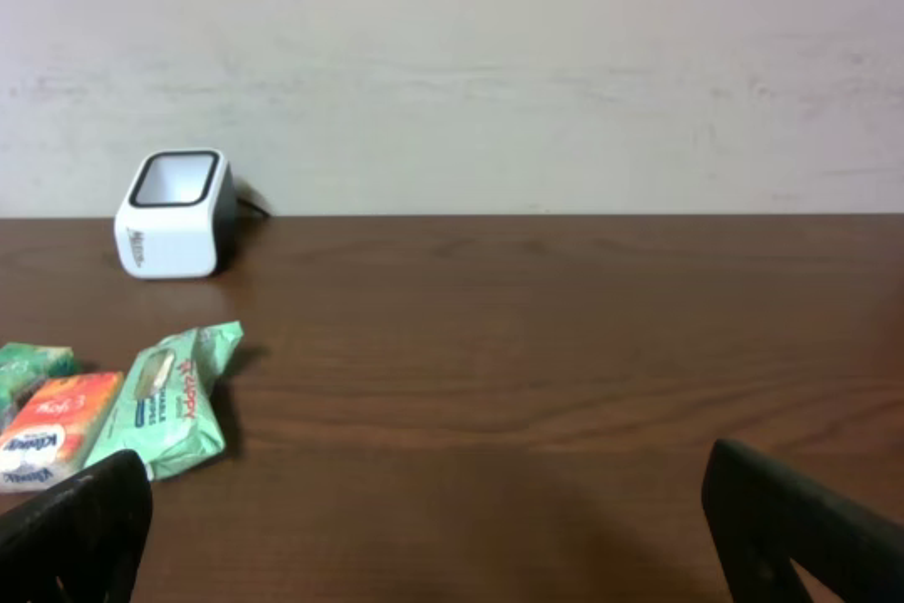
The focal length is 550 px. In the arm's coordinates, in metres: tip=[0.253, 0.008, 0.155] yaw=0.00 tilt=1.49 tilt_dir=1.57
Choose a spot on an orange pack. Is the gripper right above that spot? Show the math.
Orange pack: at (37, 454)
Where the gripper would land: below the image
Offset right in the image ≈ -0.203 m
Offset up in the image ≈ 0.137 m
Image right, in the arm's axes = (cos(yaw), sin(yaw)) = (cos(0.00), sin(0.00)) = (1.000, 0.000)
Image up, in the arm's axes = (-sin(yaw), cos(yaw)) = (0.000, 1.000)
Move = offset right × image right + offset up × image up = -0.203 × (1.000, 0.000) + 0.137 × (0.000, 1.000) = (-0.203, 0.137) m
New position = tip + move = (0.253, 0.008) + (-0.203, 0.137) = (0.050, 0.145) m
Length of the move = √((-0.203)² + 0.137²) = 0.245 m
Lined up (within 0.02 m)? 0.245 ≥ 0.02, so no
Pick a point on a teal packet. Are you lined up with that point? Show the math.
Teal packet: at (163, 421)
Where the gripper would land: below the image
Offset right in the image ≈ -0.142 m
Offset up in the image ≈ 0.155 m
Image right, in the arm's axes = (cos(yaw), sin(yaw)) = (cos(0.00), sin(0.00)) = (1.000, 0.000)
Image up, in the arm's axes = (-sin(yaw), cos(yaw)) = (0.000, 1.000)
Move = offset right × image right + offset up × image up = -0.142 × (1.000, 0.000) + 0.155 × (0.000, 1.000) = (-0.142, 0.155) m
New position = tip + move = (0.253, 0.008) + (-0.142, 0.155) = (0.111, 0.163) m
Length of the move = √((-0.142)² + 0.155²) = 0.210 m
Lined up (within 0.02 m)? 0.210 ≥ 0.02, so no
